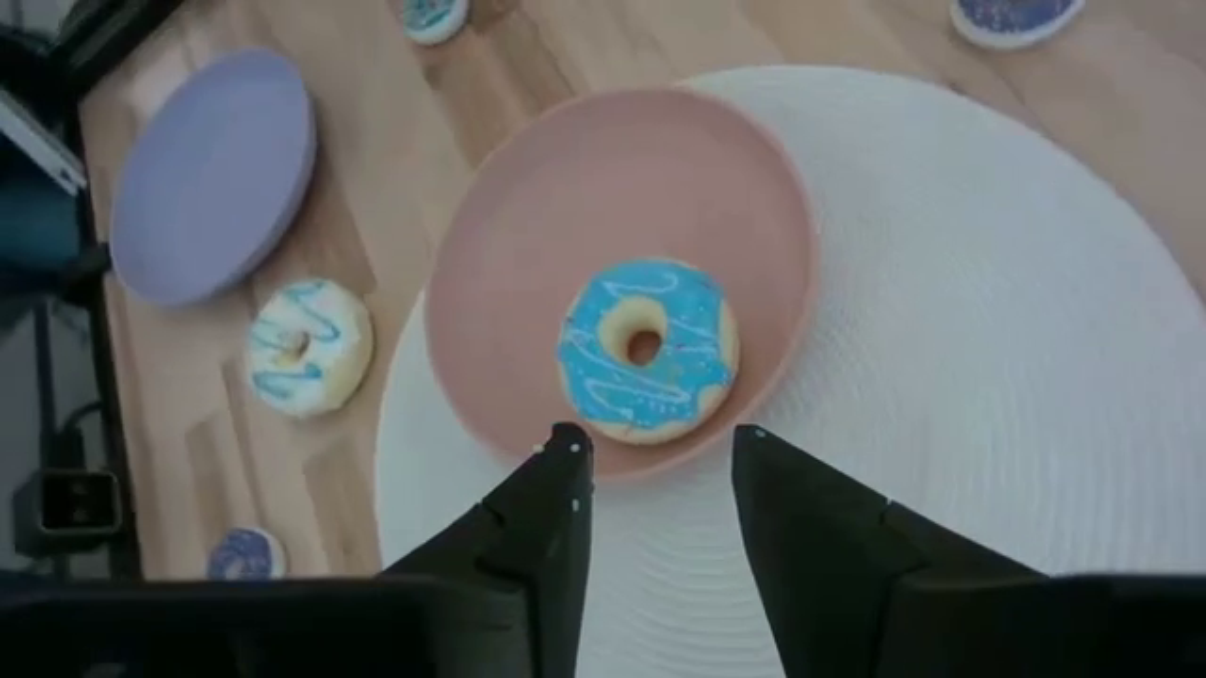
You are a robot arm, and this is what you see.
20 cm wide hole, the blue-iced donut at (x=643, y=403) pass or not
(Y/N)

Y

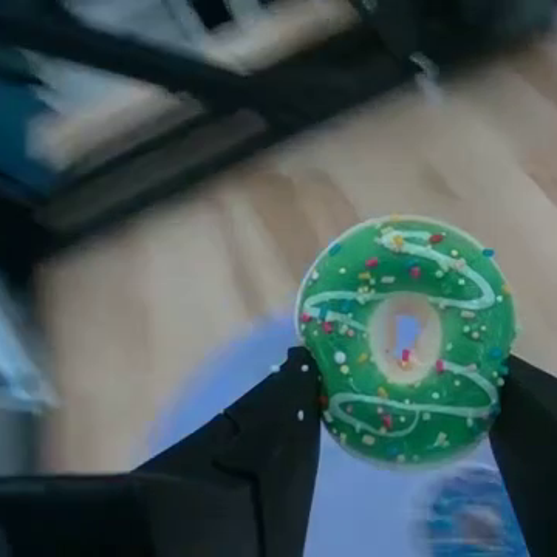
5 cm wide hole, the green donut pass or not
(Y/N)

Y

